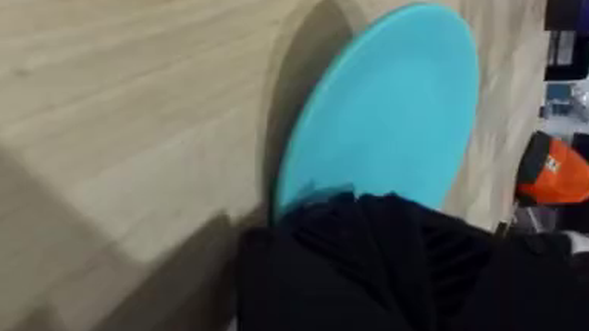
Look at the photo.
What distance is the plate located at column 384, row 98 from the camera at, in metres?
about 0.20 m

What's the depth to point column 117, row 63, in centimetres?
about 11 cm

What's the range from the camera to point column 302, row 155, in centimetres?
about 19 cm

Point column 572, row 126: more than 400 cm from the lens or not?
no

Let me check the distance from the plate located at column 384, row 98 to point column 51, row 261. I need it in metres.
about 0.13 m

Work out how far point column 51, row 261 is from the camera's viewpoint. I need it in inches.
about 4 in

